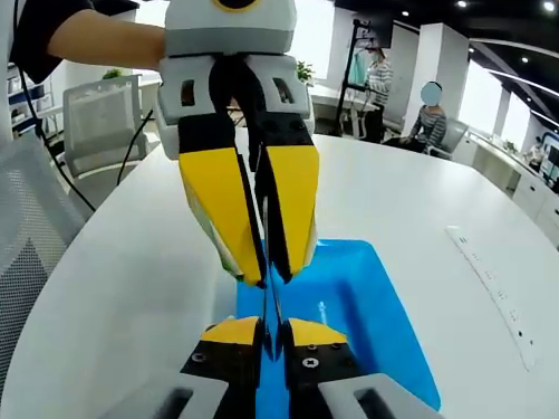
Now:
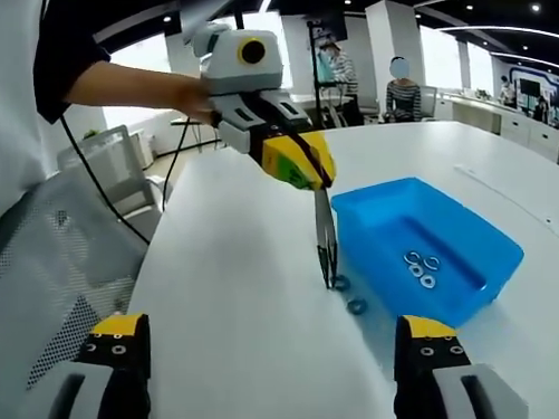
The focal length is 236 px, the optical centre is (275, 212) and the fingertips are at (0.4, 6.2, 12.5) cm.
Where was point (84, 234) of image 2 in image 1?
[35, 195]
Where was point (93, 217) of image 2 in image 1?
[44, 183]
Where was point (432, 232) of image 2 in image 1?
[361, 314]
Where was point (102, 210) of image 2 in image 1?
[53, 177]
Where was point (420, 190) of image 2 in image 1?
[366, 262]
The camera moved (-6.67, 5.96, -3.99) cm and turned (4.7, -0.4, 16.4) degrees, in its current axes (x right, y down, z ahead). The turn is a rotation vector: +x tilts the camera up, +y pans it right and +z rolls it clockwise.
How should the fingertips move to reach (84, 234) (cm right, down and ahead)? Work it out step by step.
Same point in image 1: (35, 195)
Lens distortion: too large to triangulate
Depth by eye ≈ 21.9 cm
Right of the camera ≈ -23.5 cm
Down from the camera ≈ 2.7 cm
Offset = (right, down, depth) − fingertips = (-23.5, 2.7, 21.9) − (0.4, 6.2, 12.5) = (-23.9, -3.5, 9.4) cm
Between the fingers? no
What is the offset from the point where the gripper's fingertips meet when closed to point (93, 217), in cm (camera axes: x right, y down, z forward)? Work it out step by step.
Same point in image 1: (44, 183)
Lens distortion: too large to triangulate
Depth by eye ≈ 23.3 cm
Right of the camera ≈ -23.0 cm
Down from the camera ≈ 0.6 cm
Offset = (right, down, depth) − fingertips = (-23.0, 0.6, 23.3) − (0.4, 6.2, 12.5) = (-23.4, -5.6, 10.8) cm
Between the fingers? no
